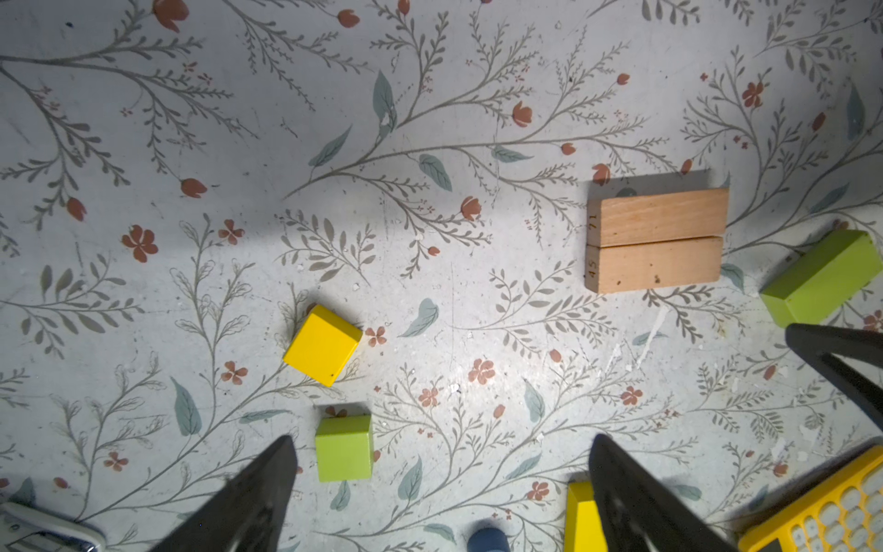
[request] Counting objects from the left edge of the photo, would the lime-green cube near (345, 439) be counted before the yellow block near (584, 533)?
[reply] Yes.
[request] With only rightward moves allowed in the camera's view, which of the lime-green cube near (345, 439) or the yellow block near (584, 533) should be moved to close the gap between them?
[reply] The lime-green cube.
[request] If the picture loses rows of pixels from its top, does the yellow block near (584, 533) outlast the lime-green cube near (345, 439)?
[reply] Yes.
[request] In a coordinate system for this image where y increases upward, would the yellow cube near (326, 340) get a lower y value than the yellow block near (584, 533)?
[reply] No.
